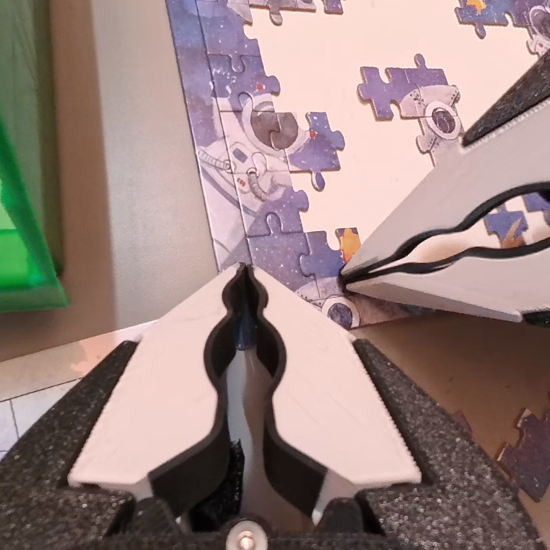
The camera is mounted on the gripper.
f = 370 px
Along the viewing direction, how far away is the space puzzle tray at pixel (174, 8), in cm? 18.9 cm
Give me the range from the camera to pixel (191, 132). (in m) 0.172 m
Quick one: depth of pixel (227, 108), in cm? 18.2 cm
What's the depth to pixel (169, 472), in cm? 6.1 cm
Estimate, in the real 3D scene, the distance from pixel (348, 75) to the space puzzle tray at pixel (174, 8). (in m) 0.094 m
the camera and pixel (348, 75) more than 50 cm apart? No
